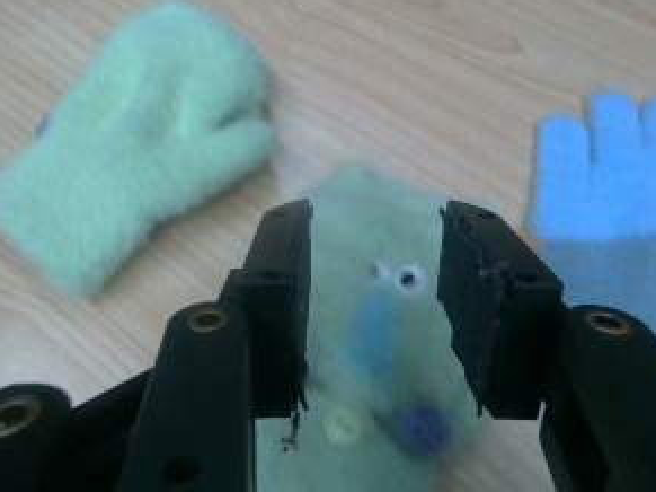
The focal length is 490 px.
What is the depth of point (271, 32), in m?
0.219
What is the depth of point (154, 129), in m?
0.170
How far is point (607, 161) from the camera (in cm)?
18.6
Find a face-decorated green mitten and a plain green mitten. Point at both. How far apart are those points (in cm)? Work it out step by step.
Face-decorated green mitten: at (391, 418), depth ≈ 13.5 cm
Plain green mitten: at (154, 134), depth ≈ 16.9 cm
Gap in the image plane ≈ 11.5 cm
Depth gap = 16.9 - 13.5 = 3.4 cm
Straight-line distance = √(gap in the image plane² + depth gap²) = √(11.5² + 3.4²) = 12.0 cm
